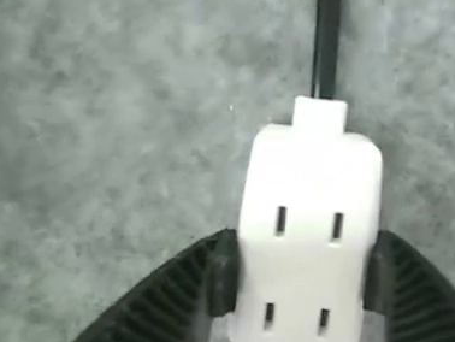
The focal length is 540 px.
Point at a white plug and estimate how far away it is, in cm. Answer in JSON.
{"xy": [307, 230], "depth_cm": 11.7}
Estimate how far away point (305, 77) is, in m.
0.126
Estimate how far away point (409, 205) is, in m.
0.135
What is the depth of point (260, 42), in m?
0.123
